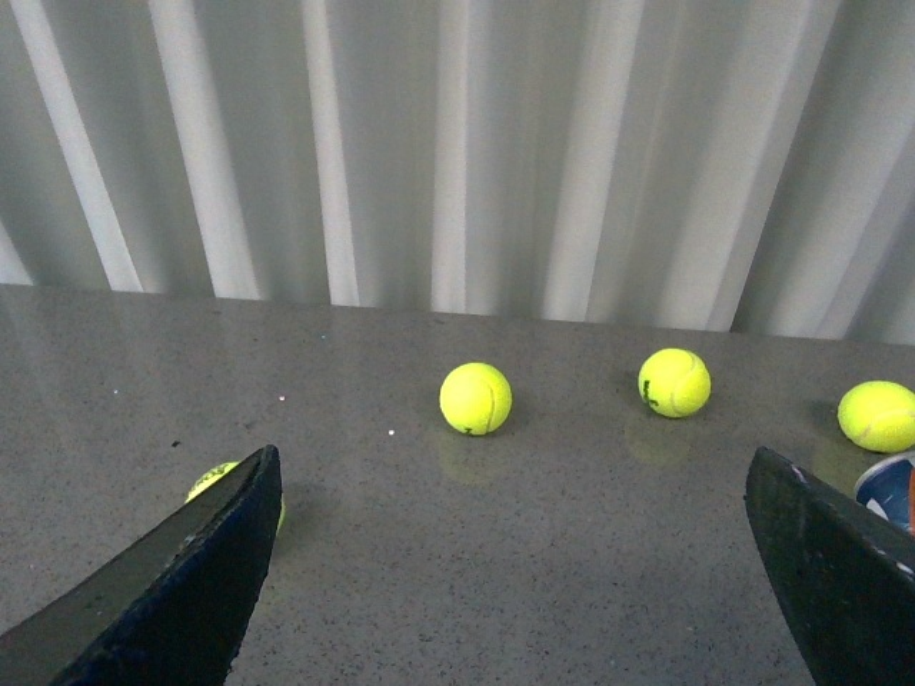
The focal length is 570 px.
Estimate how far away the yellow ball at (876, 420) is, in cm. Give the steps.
Real size ≈ 6.7 cm
Opposite edges: (876, 380), (876, 450)
Size in pixels = 450 − 380 = 70 px
Distance = focal length × real size / size in pixels = 570 × 6.7 / 70 = 54.6 cm
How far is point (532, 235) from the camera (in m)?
0.711
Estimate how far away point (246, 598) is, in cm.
8.7
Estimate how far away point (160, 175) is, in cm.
71.4
